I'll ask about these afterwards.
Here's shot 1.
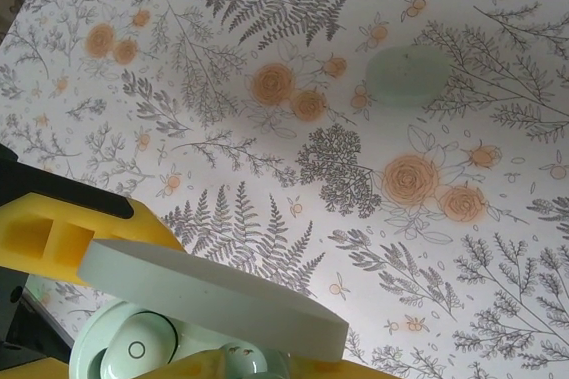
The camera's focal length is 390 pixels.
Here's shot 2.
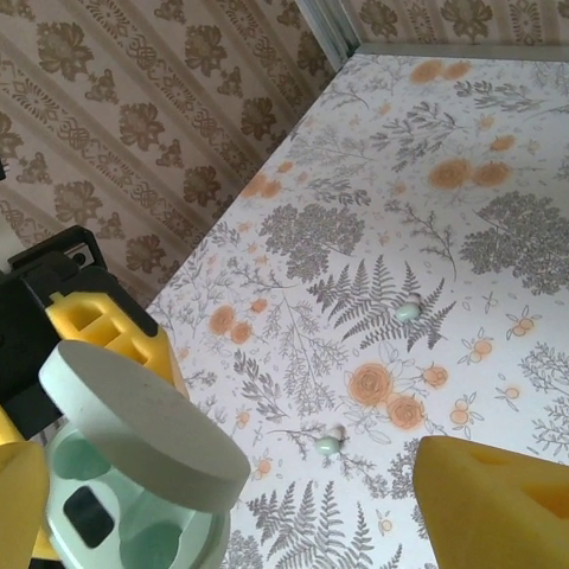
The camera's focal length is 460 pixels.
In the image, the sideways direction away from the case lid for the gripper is right.
